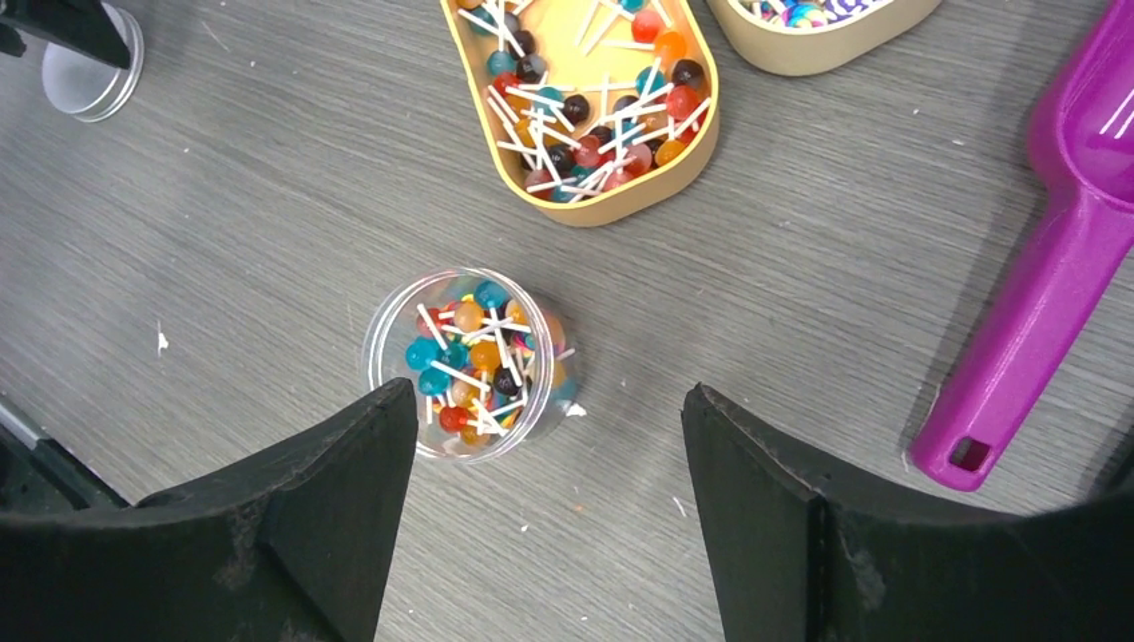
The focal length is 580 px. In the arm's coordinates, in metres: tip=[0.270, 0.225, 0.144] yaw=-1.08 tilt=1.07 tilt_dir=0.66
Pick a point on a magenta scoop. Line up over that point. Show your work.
Magenta scoop: pixel (1081, 137)
Where the gripper would land: (637, 411)
Gap right in the picture ≈ 0.174 m
Gap up in the picture ≈ 0.099 m
Picture right, in the arm's axes = (cos(yaw), sin(yaw)) = (cos(-1.08), sin(-1.08)) = (0.471, -0.882)
Picture up, in the arm's axes = (-sin(yaw), cos(yaw)) = (0.882, 0.471)
Move = gap right × picture right + gap up × picture up = 0.174 × (0.471, -0.882) + 0.099 × (0.882, 0.471) = (0.169, -0.107) m
New position = tip + move = (0.270, 0.225) + (0.169, -0.107) = (0.439, 0.118) m
Distance to move = √(0.169² + (-0.107)²) = 0.200 m
Already lined up (within 0.02 m)? 0.200 ≥ 0.02, so no
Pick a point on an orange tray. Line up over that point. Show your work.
Orange tray: pixel (597, 214)
Where the gripper would land: (637, 411)
Gap right in the picture ≈ -0.011 m
Gap up in the picture ≈ 0.088 m
Picture right, in the arm's axes = (cos(yaw), sin(yaw)) = (cos(-1.08), sin(-1.08)) = (0.471, -0.882)
Picture up, in the arm's axes = (-sin(yaw), cos(yaw)) = (0.882, 0.471)
Move = gap right × picture right + gap up × picture up = -0.011 × (0.471, -0.882) + 0.088 × (0.882, 0.471) = (0.072, 0.051) m
New position = tip + move = (0.270, 0.225) + (0.072, 0.051) = (0.342, 0.276) m
Distance to move = √(0.072² + 0.051²) = 0.088 m
Already lined up (within 0.02 m)? 0.088 ≥ 0.02, so no
